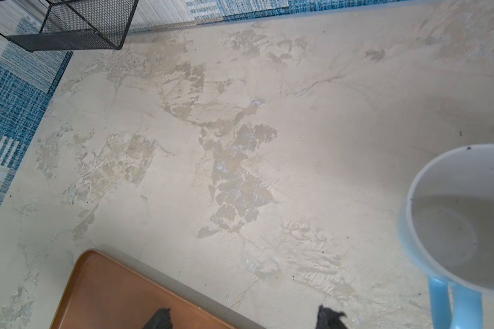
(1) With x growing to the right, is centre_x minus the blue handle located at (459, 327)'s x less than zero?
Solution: Yes
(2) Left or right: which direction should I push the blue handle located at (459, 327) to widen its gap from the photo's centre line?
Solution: Right
